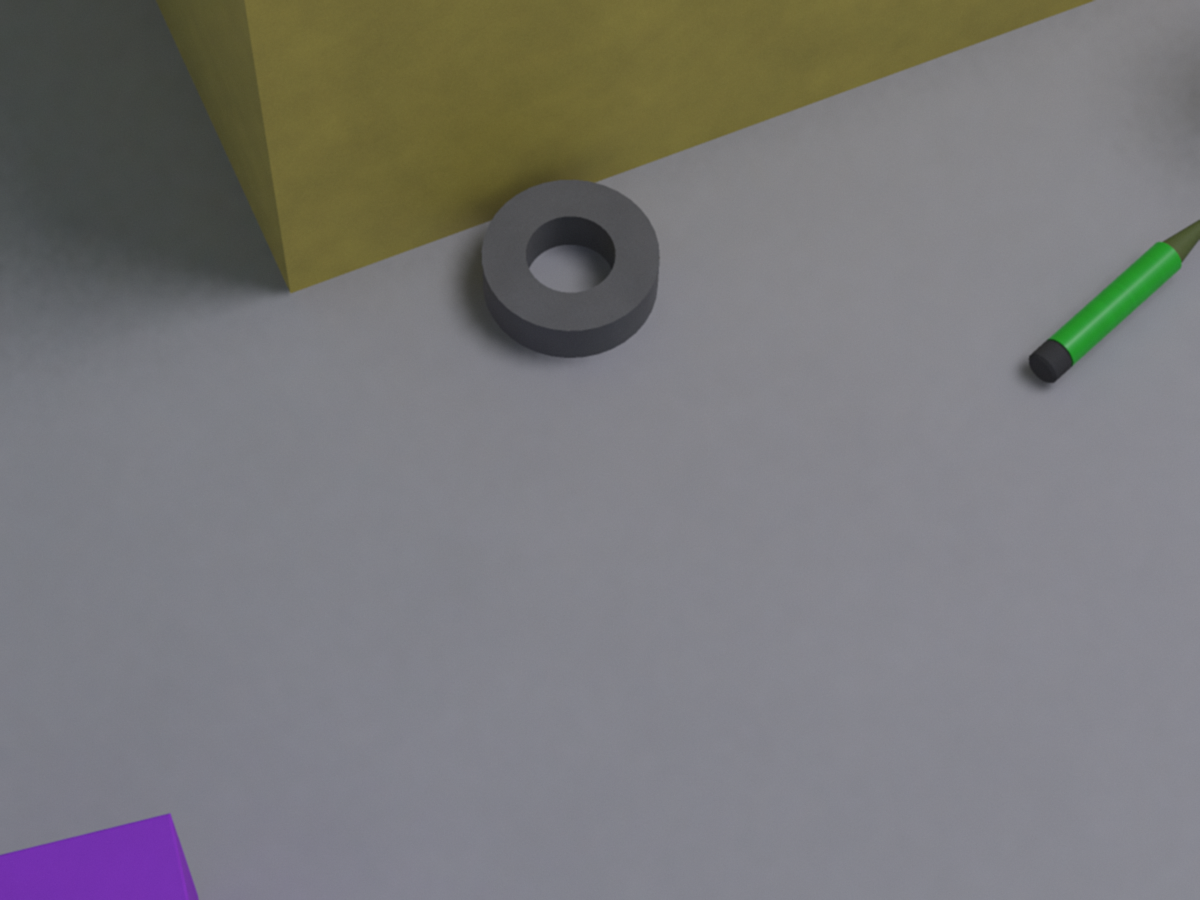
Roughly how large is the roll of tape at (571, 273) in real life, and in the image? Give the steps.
Physical size ≈ 6.6 cm
Edges: (571, 180), (571, 357)
Size in the image = 357 - 180 = 177 px
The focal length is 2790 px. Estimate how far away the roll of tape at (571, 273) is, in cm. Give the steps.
Depth = focal length · physical size / size in the image = 2790 · 6.6 / 177 = 104.0 cm
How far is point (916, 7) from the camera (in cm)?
102.1
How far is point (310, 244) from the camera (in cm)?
98.2
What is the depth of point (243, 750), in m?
0.921
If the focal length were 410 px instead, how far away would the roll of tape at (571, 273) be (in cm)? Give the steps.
Depth = focal length · physical size / size in the image = 410 · 6.6 / 177 = 15.3 cm
